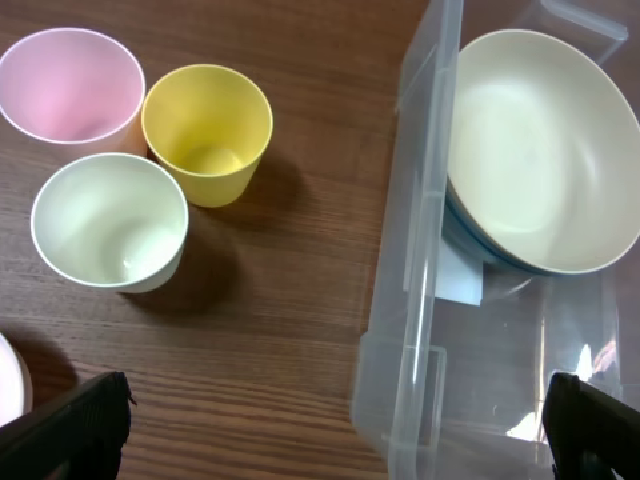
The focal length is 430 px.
Q: The point at (280, 151) — depth?
A: 14.2 inches
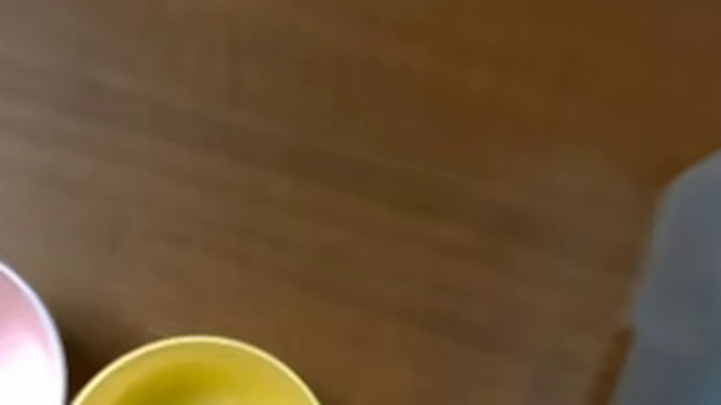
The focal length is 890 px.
Q: The point at (97, 61) — depth?
A: 12.9 inches
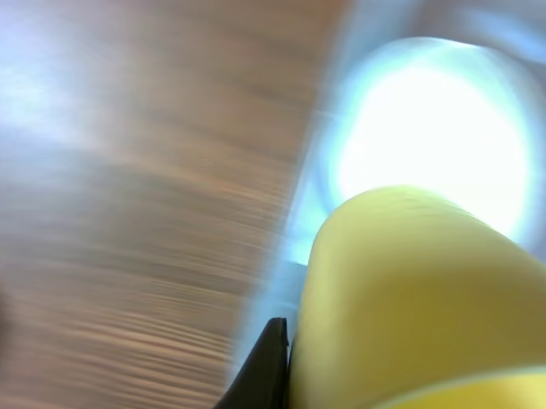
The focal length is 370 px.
Q: The point at (222, 288) — depth?
A: 13.4 inches
